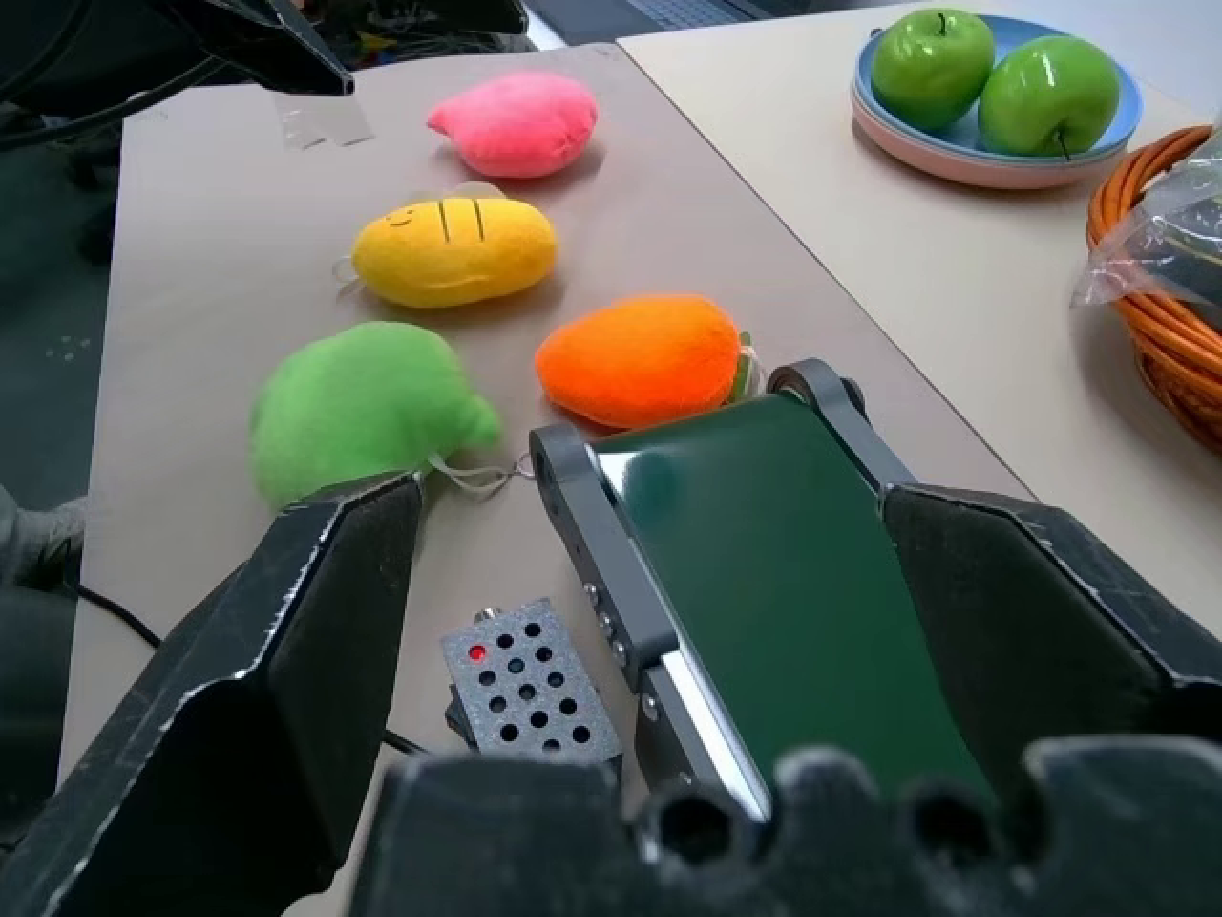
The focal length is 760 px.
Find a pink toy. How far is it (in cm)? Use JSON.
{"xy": [512, 119], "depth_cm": 45.5}
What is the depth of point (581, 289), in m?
0.407
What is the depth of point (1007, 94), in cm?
46.0
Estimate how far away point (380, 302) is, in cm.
39.6
